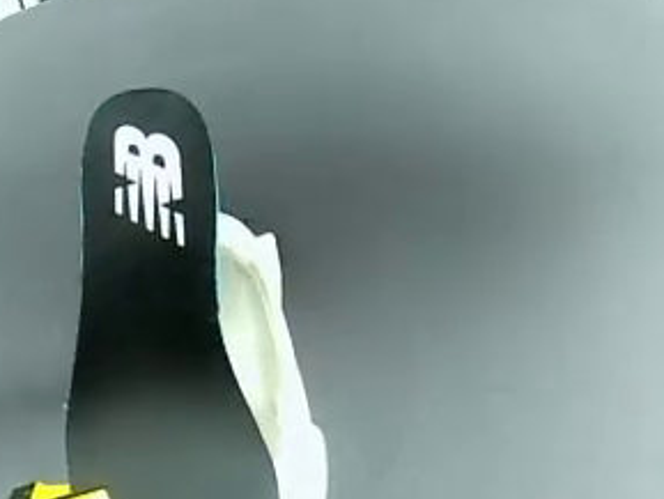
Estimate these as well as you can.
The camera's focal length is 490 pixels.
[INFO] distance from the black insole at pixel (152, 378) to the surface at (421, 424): 299 millimetres
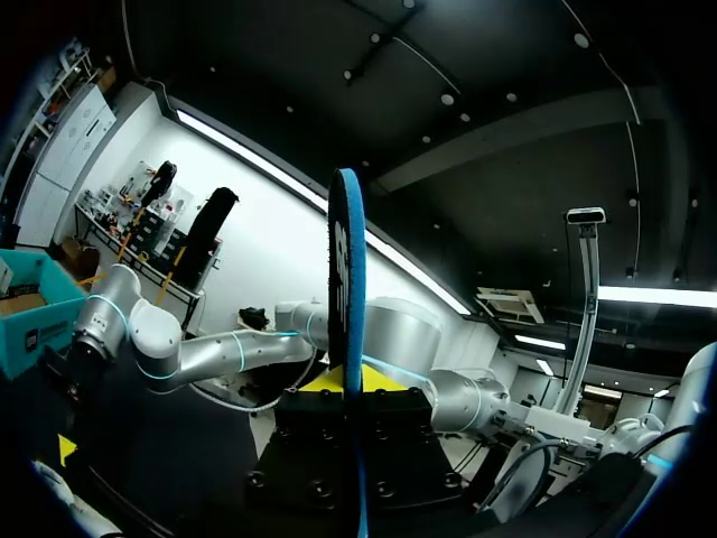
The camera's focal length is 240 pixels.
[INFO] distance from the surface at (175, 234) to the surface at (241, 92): 2156 millimetres
